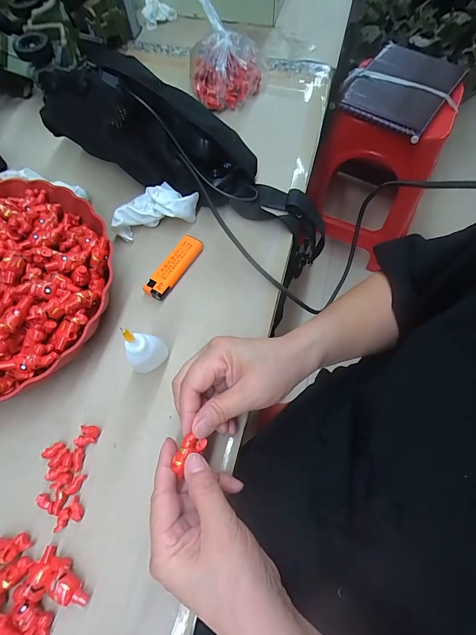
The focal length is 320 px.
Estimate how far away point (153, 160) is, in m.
0.33
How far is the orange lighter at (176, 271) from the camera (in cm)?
34.0
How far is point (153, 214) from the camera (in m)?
0.34
